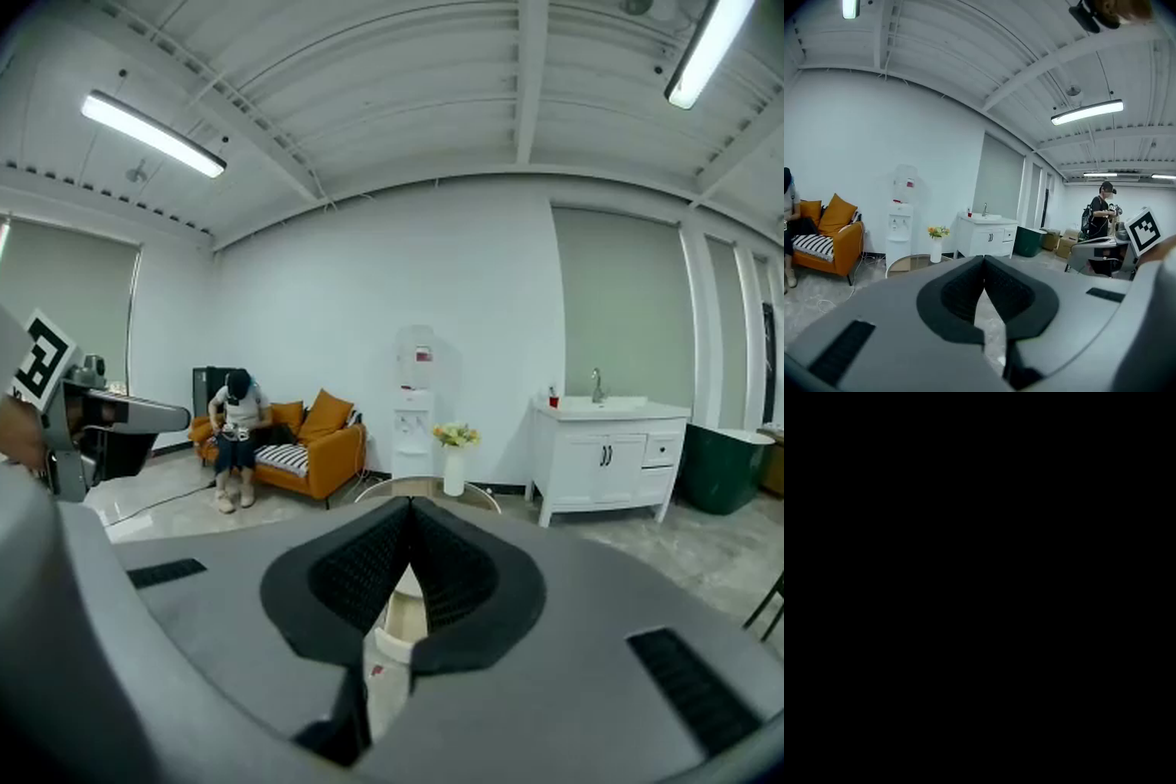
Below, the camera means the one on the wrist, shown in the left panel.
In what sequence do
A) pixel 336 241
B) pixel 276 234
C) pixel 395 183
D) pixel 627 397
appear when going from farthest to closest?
1. pixel 276 234
2. pixel 336 241
3. pixel 395 183
4. pixel 627 397

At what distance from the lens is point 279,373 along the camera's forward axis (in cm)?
230.1

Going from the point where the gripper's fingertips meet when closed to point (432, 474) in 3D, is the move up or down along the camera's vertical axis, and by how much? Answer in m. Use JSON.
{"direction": "down", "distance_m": 0.539}

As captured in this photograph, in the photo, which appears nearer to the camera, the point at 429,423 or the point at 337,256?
the point at 429,423

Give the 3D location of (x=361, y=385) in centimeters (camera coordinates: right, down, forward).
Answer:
(-25.9, -6.0, 199.1)

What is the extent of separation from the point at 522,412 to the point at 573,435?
1.699 ft

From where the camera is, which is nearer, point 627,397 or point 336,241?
point 627,397

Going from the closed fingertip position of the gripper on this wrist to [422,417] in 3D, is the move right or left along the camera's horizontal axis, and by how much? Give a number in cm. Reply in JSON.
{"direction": "right", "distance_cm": 19.6}

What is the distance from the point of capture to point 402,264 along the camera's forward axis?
1.768 m

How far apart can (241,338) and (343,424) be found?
174.6 centimetres

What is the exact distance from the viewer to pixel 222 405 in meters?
1.818

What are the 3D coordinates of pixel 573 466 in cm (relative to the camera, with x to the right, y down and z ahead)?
(102.9, 44.4, 107.1)

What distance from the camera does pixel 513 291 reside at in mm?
1497

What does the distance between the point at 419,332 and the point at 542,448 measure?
1146 millimetres

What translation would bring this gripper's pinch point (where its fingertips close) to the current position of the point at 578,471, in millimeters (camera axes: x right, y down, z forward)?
(1061, 438, 955)

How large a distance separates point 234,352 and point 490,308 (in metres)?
2.843

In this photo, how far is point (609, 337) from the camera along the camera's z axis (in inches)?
52.49

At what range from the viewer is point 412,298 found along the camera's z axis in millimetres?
1768

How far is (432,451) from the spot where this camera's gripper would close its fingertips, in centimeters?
152.6

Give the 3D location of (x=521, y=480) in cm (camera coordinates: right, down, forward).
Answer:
(101.1, 71.3, 161.2)

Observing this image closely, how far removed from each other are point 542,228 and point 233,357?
3471 mm

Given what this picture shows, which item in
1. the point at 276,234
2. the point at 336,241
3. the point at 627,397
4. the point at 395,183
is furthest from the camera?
the point at 276,234

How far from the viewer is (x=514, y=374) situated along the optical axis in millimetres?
1560

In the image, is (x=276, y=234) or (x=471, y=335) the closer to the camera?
(x=471, y=335)

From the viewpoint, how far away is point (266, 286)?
229.1cm

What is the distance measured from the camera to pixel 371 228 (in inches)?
71.86

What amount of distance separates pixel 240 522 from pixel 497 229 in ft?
9.372
